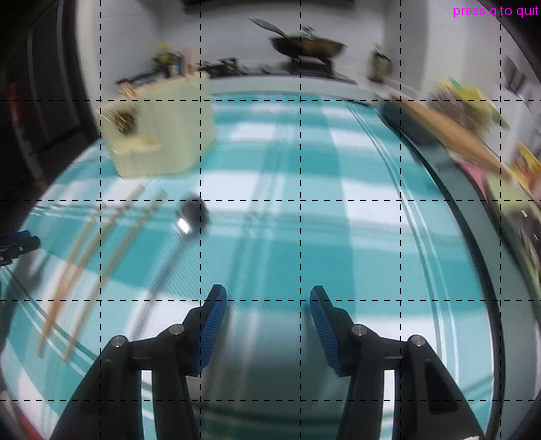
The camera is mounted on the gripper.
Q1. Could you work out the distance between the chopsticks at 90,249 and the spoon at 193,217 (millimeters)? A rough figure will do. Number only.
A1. 145

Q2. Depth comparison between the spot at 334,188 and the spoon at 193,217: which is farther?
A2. spot at 334,188

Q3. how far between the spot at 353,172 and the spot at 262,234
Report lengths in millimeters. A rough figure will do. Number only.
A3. 159

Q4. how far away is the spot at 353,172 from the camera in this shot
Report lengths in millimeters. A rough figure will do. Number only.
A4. 253

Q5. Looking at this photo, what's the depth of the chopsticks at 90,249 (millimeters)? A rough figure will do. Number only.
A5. 180

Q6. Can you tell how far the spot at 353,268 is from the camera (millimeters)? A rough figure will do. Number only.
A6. 163

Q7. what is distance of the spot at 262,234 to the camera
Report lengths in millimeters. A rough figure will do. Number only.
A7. 190

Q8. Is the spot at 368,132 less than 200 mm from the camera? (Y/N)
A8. N

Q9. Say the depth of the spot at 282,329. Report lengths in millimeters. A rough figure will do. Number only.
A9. 135

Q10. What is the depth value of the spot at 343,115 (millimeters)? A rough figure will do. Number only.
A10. 415

